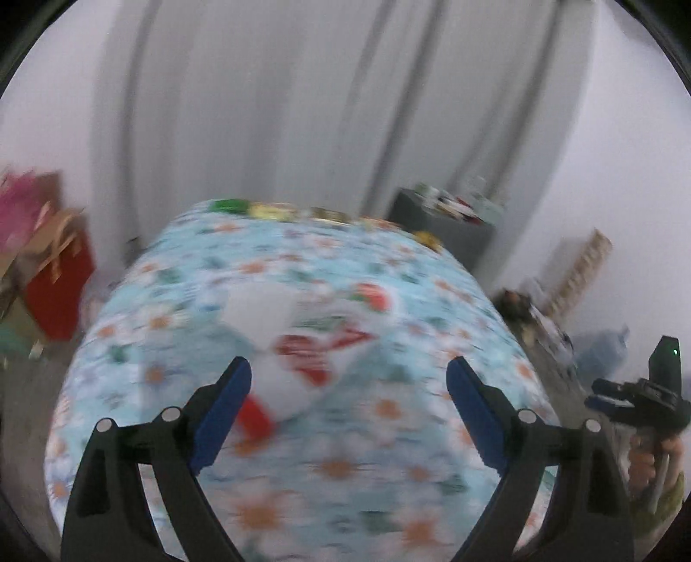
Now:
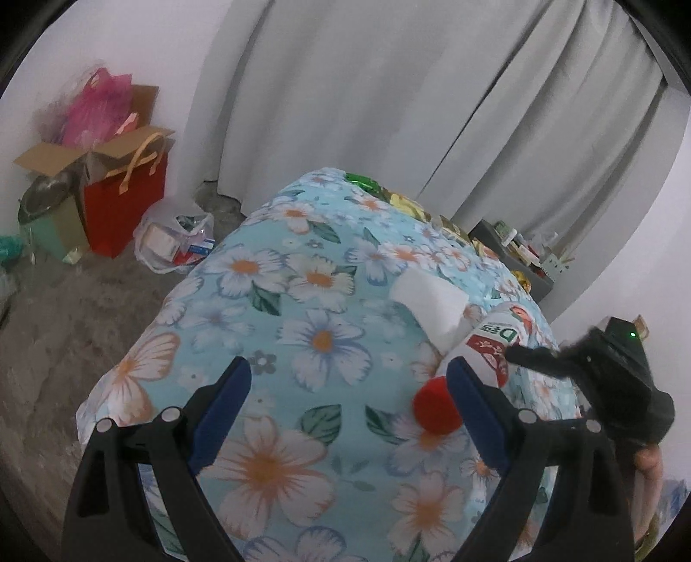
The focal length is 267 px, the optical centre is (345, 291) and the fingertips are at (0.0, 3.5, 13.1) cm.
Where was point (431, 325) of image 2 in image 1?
[255, 334]
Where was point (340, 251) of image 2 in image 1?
[180, 290]
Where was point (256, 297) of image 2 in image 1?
[112, 352]
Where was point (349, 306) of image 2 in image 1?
[180, 339]
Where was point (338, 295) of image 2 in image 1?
[173, 331]
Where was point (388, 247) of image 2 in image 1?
[234, 267]
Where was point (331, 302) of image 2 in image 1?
[165, 340]
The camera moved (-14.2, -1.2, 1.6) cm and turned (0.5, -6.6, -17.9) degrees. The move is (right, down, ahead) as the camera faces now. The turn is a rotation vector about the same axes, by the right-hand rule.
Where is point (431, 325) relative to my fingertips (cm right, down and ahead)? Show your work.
Same point in image 1: (255, 334)
Lens distortion: small
Corrected for the turn = (255, 334) rotated by (-0.5, 6.6, 17.9) degrees = (279, 311)
Parallax in x = 279 - 431 = -152 px
Pixels from centre = 279 - 345 = -66 px
Depth = (focal length * move right - pixels from centre * move ahead) / parallax = (267 * (-14.2) - (-66) * 1.6) / (-152) = (-3791.4 - (-105.6)) / (-152) = -3685.8 / (-152) = 24.2 cm
Right of the camera ~ 8.2 cm
Down from the camera ~ 3.2 cm
From the fingertips = (right, down, depth) - fingertips = (8.2, 3.2, 24.2) - (0.0, 3.5, 13.1) = (8.2, -0.3, 11.1) cm
Is that point where the fingertips would close? no
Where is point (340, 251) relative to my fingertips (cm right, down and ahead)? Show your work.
Same point in image 1: (180, 290)
Lens distortion: too large to triangulate
Depth ~ 26.5 cm
Right of the camera = (x - centre x) * depth / focal length = (340 - 345) * 26.5 / 267 = -0.5 cm
Down from the camera = (y - centre y) * depth / focal length = (251 - 291) * 26.5 / 267 = -4.0 cm
From the fingertips = (right, down, depth) - fingertips = (-0.5, -4.0, 26.5) - (0.0, 3.5, 13.1) = (-0.5, -7.5, 13.4) cm
Is that point where the fingertips would close? no
